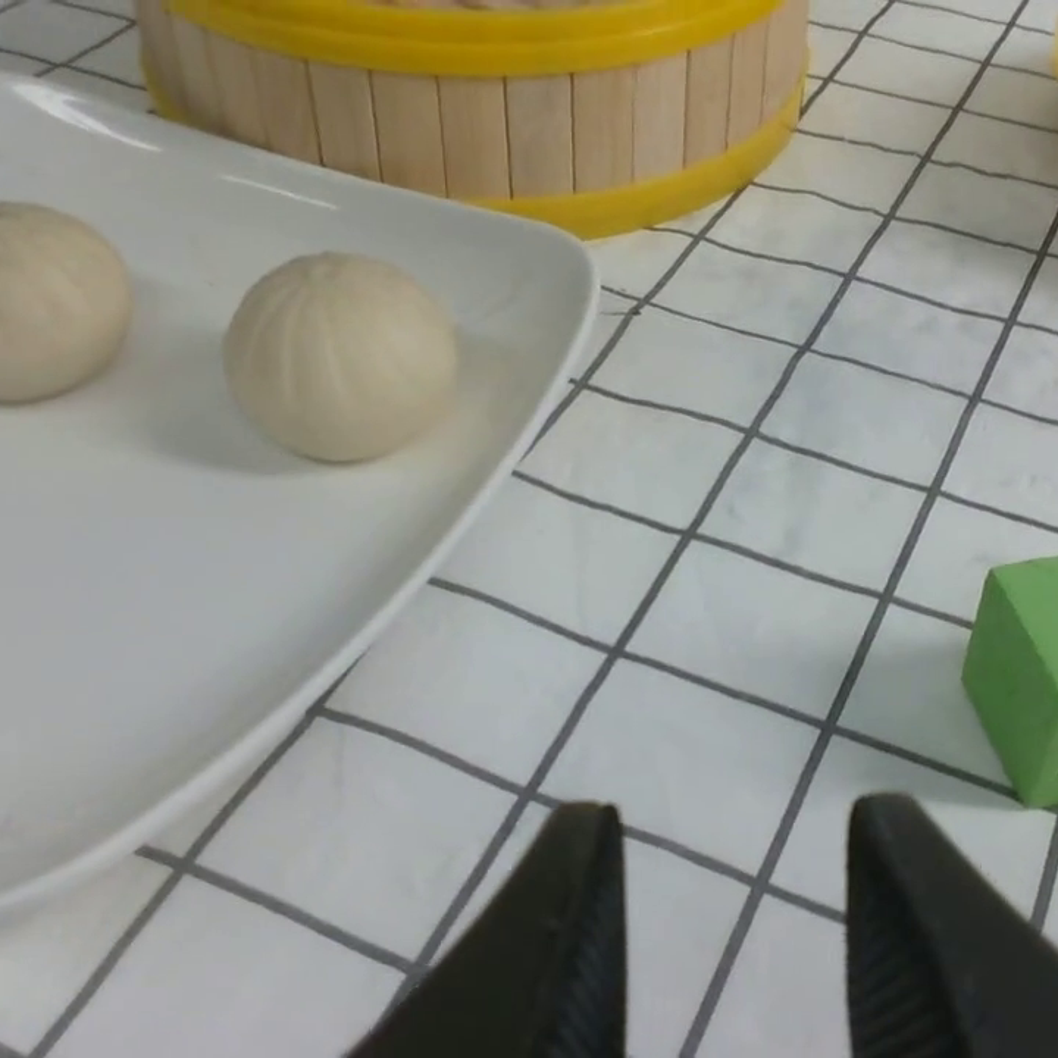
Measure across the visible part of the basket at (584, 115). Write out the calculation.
True size ~ 19.6 cm
Edge pixels: (171, 119), (795, 119)
Size in the image = 795 - 171 = 624 px
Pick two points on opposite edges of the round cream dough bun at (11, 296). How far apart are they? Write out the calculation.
True size ~ 4.7 cm
Edge pixels: (11, 203), (11, 403)
Size in the image = 403 - 203 = 200 px
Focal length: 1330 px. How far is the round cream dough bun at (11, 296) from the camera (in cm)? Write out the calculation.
Depth = focal length * true size / size in the image = 1330 * 4.7 / 200 = 31.3 cm
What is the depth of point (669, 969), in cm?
23.2
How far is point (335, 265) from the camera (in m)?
0.306
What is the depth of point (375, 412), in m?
0.303
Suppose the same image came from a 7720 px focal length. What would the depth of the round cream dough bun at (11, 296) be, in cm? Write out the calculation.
Depth = focal length * true size / size in the image = 7720 * 4.7 / 200 = 181.4 cm
